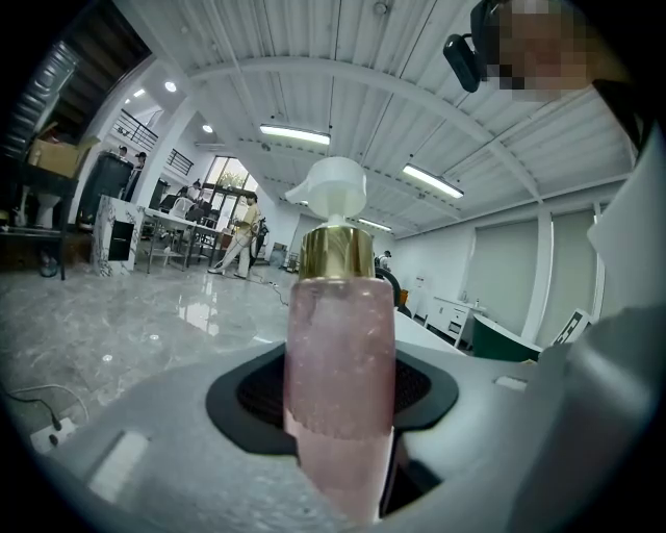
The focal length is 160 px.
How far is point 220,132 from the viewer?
228.1 centimetres

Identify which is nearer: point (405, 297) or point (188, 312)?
point (188, 312)

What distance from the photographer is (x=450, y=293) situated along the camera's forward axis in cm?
330.6

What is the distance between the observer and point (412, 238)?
5.426m

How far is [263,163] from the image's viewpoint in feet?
12.382

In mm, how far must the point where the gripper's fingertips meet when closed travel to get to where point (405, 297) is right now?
5260

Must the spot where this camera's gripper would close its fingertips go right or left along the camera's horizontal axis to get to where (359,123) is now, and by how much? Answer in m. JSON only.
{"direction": "right", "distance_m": 0.420}

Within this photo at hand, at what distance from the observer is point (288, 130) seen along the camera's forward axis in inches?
78.91

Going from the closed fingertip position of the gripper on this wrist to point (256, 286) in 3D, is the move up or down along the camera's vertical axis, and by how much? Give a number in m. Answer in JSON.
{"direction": "down", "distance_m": 0.392}

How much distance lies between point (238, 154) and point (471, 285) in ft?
20.840

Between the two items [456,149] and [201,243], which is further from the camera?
[201,243]

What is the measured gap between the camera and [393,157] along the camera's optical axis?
2.432 m

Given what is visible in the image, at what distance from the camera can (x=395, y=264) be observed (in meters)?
5.840

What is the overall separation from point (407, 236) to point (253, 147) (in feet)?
18.971

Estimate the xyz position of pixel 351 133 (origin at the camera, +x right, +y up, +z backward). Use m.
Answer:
(0.330, 2.159, -2.175)

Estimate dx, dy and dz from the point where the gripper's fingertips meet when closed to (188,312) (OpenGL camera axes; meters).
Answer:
(-1.365, -0.419, -1.050)

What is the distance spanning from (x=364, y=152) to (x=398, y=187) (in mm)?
1067

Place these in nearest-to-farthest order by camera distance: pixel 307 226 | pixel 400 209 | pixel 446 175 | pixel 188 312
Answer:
pixel 188 312, pixel 446 175, pixel 400 209, pixel 307 226

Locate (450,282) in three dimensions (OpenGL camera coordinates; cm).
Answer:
(297.5, -48.4, -339.3)

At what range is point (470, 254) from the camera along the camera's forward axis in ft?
9.833

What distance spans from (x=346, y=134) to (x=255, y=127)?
5.996 feet

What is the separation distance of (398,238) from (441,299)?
3.770 metres

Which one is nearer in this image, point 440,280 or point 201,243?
point 201,243

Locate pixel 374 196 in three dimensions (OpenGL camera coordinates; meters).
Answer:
(1.203, 1.895, -4.160)

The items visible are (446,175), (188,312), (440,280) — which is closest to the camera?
(188,312)

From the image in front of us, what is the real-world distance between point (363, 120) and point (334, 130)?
1.875ft

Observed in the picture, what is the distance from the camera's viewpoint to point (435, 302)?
3.085 metres
